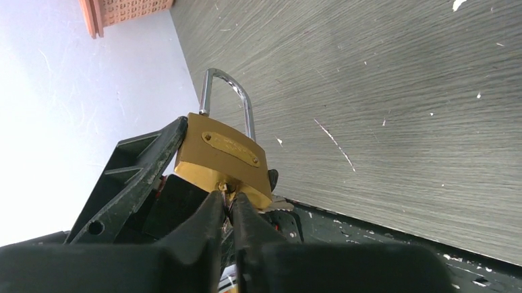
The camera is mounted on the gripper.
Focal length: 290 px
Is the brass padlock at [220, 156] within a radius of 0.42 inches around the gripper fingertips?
no
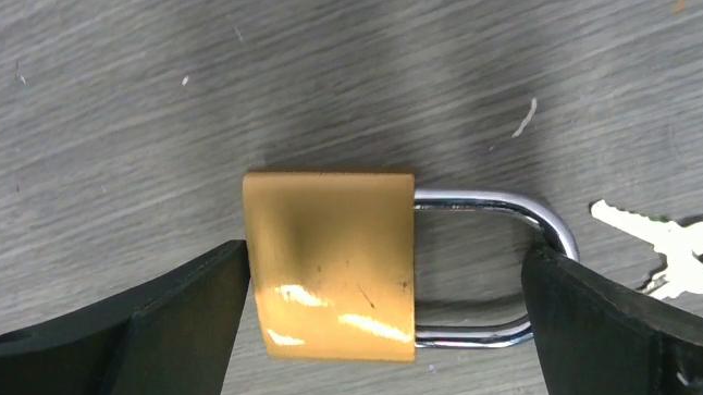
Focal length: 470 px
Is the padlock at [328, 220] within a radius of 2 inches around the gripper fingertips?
yes
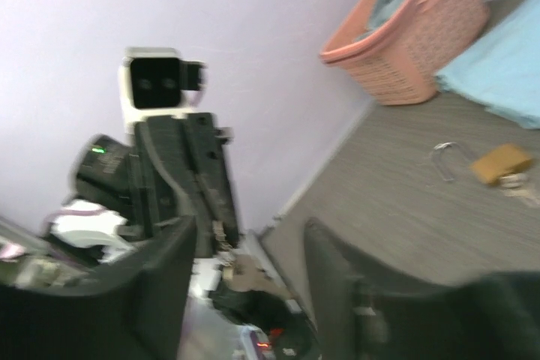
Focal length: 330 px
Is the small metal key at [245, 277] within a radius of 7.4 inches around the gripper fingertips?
no
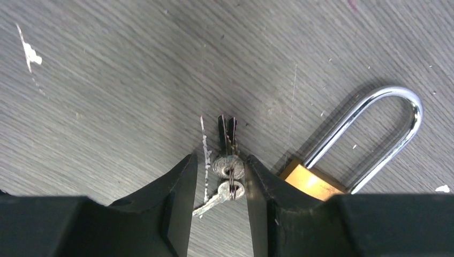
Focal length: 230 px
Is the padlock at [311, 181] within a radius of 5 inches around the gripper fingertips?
yes
